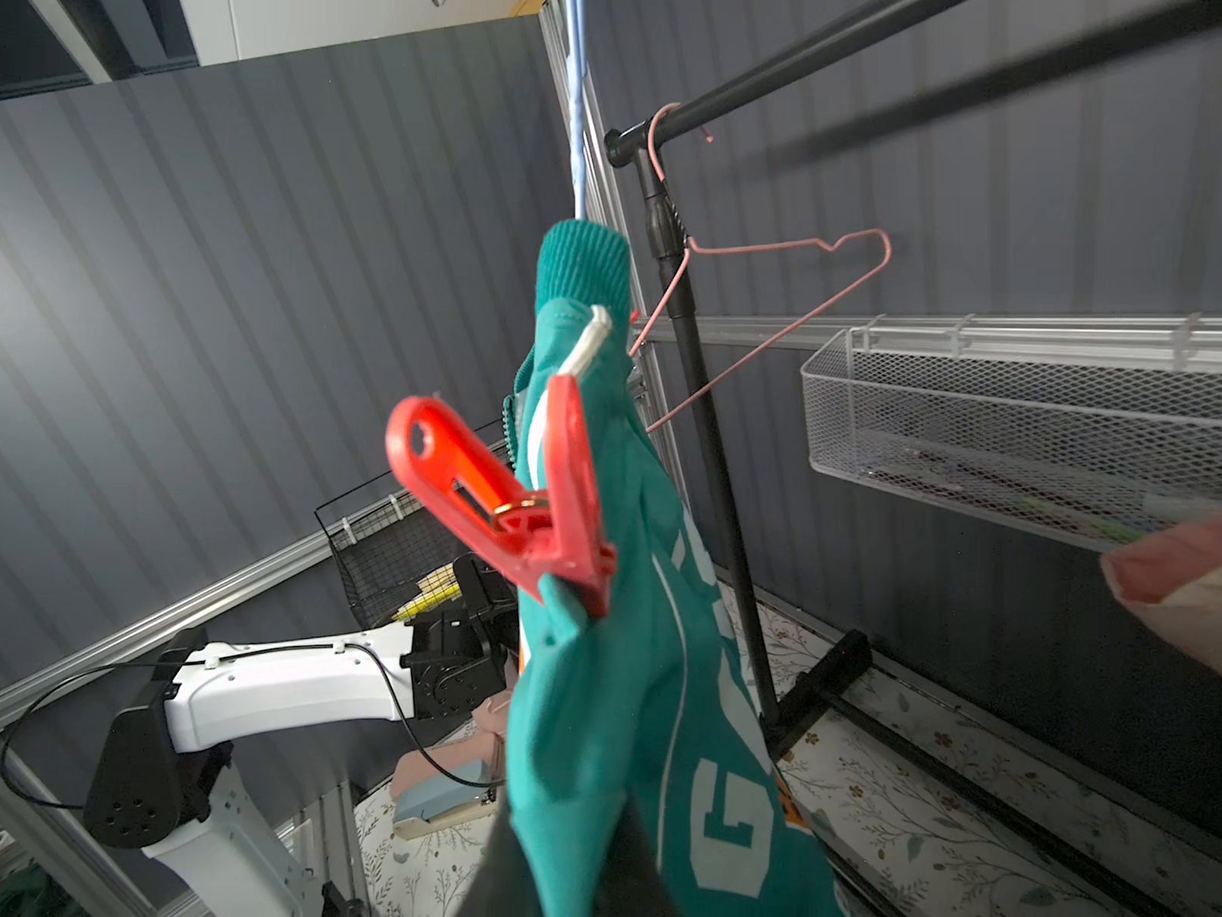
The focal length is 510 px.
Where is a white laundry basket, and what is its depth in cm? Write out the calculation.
Location: (1087, 431)
Endpoints: (1065, 318), (1065, 540)
Span in pixels = 540 − 318 = 222 px
True span ≈ 17.3 cm
Depth = focal length × true span ÷ span in pixels = 510 × 17.3 ÷ 222 = 39.7 cm
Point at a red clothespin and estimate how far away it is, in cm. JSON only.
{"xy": [537, 533], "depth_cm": 7.9}
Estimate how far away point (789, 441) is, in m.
0.76
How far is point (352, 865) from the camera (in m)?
0.70
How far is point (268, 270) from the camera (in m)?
0.66
